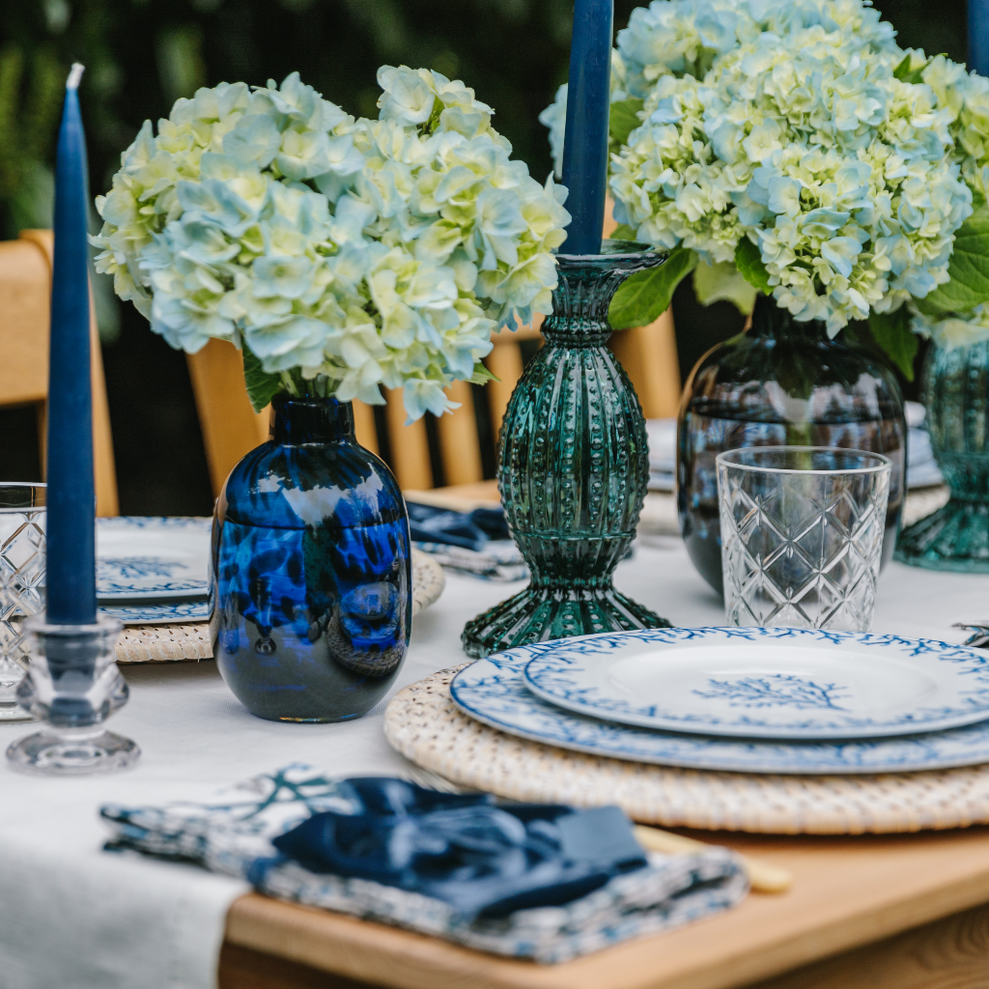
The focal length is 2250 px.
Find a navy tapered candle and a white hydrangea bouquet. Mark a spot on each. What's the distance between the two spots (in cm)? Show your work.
Navy tapered candle: pixel (70, 389), depth ≈ 89.9 cm
White hydrangea bouquet: pixel (332, 237), depth ≈ 96.0 cm
Difference across the image ≈ 12.1 cm
Depth difference = 96.0 − 89.9 = 6.1 cm
Total distance = √(difference across the image² + depth difference²) = √(12.1² + 6.1²) = 13.6 cm
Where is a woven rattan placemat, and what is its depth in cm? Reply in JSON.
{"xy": [201, 630], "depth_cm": 113.3}
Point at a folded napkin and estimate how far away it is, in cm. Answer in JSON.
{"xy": [438, 859], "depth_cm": 81.8}
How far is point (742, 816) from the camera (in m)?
0.87
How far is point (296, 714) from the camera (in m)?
1.03
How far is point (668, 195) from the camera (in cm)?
122.6
